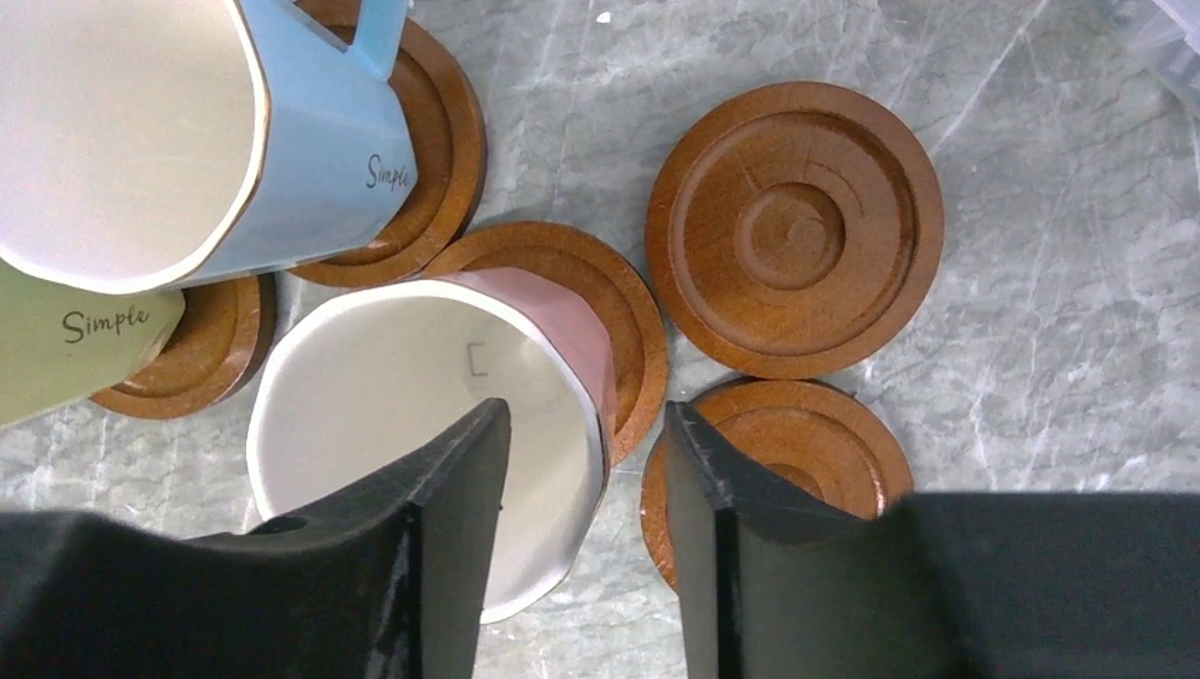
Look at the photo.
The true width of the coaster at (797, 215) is 10.9 cm.
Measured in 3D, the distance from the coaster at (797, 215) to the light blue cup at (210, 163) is 20.2 cm.
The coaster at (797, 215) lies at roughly 23.2 cm from the camera.
